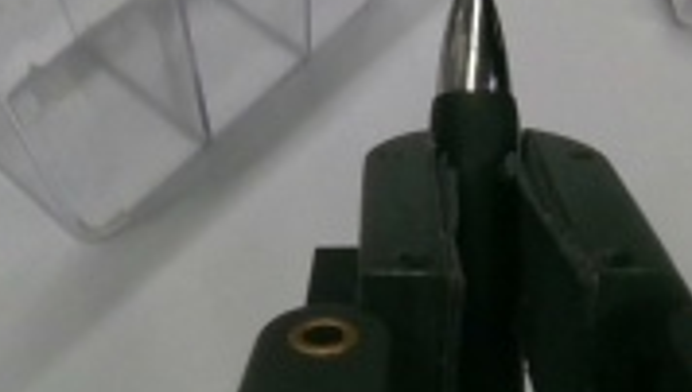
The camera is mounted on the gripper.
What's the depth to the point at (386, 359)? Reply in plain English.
Close to 6.7 cm.
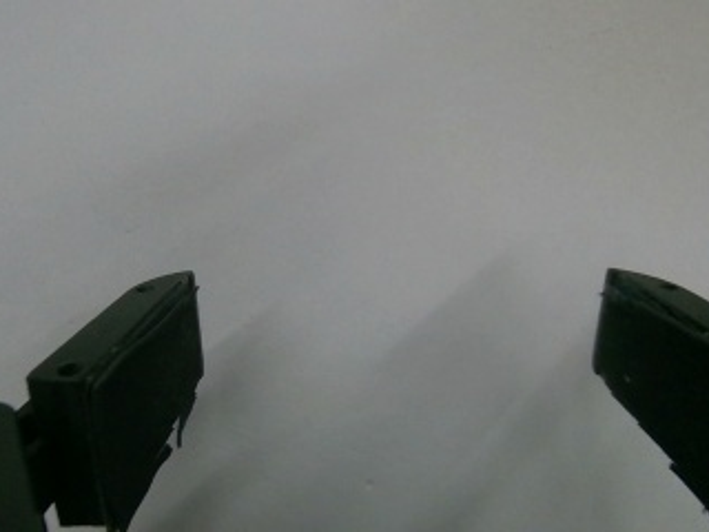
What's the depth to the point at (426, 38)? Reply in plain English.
Close to 16.7 cm.
